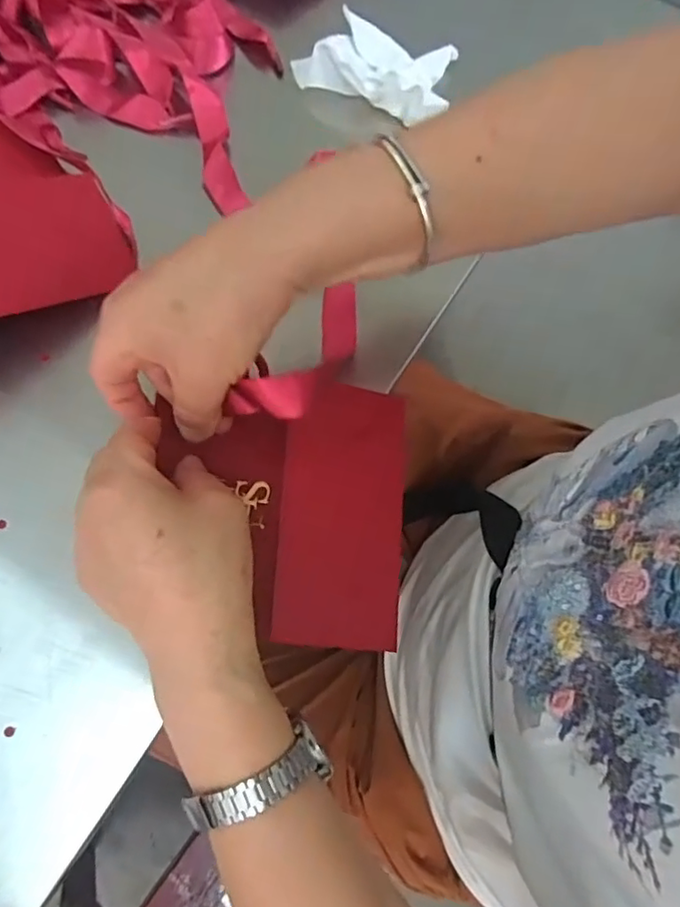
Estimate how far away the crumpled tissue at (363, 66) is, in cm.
39.1
